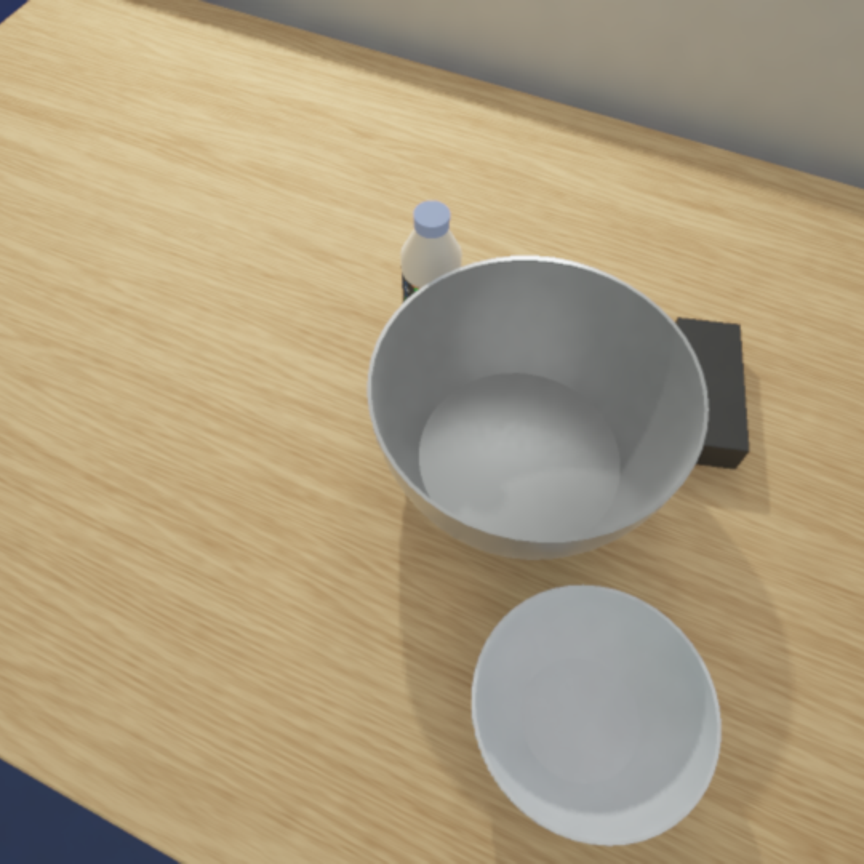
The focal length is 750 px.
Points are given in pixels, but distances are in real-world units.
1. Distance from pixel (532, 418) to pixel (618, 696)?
250 mm.
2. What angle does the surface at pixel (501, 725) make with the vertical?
51 degrees.
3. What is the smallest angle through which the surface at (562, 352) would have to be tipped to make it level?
65 degrees.
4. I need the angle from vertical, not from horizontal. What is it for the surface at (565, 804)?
51 degrees.
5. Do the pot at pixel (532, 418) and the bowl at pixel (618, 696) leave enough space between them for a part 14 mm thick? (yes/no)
Yes.
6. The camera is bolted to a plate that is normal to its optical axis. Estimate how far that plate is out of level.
30 degrees.
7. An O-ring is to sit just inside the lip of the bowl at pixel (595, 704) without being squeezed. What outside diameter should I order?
163 mm.
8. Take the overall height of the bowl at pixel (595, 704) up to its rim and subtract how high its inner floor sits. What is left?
57 mm.
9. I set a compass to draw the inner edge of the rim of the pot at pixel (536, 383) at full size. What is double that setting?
250 mm.
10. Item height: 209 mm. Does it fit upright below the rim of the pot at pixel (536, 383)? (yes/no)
No.
